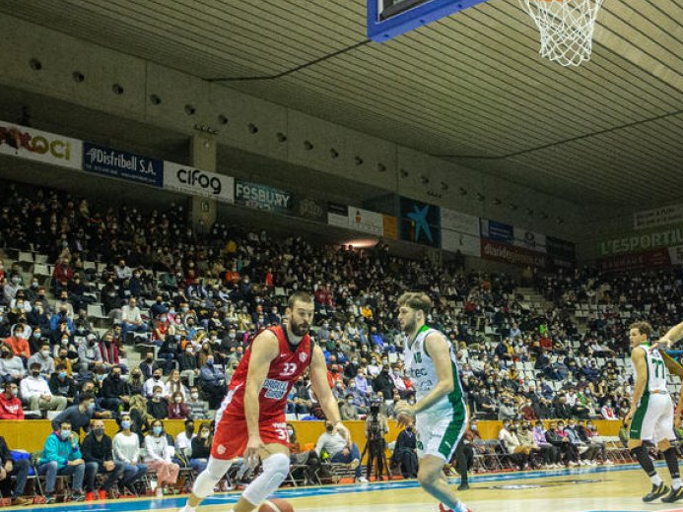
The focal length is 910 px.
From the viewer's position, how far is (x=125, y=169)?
24057mm

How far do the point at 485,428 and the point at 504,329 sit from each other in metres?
10.1

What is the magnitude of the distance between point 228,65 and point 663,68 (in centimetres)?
1117

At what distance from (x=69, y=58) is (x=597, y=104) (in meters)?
14.2

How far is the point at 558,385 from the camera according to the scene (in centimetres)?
2743

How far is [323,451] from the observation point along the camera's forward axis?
654 inches

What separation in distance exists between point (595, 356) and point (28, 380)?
2152cm

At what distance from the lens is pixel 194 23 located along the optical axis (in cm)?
2089

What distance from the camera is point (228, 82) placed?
25469mm

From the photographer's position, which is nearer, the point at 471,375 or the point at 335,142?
the point at 471,375

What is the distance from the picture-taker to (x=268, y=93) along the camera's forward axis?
2610cm

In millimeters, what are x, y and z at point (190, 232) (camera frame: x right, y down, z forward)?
(-4106, -641, 25380)

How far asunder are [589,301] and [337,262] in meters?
13.6

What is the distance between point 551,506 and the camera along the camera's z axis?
31.9 feet

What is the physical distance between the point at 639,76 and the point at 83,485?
1693cm

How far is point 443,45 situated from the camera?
845 inches

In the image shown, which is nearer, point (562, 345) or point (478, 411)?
point (478, 411)

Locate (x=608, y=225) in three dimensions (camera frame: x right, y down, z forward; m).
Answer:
(11.89, -1.33, 39.88)

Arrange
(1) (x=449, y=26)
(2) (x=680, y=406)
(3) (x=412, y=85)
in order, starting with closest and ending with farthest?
(2) (x=680, y=406) < (1) (x=449, y=26) < (3) (x=412, y=85)

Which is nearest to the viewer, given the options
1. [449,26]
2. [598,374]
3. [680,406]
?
[680,406]

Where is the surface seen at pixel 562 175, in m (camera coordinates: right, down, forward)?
(8.30, -3.02, 33.78)

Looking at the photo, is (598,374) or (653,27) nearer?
(653,27)

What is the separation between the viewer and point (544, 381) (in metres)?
27.1
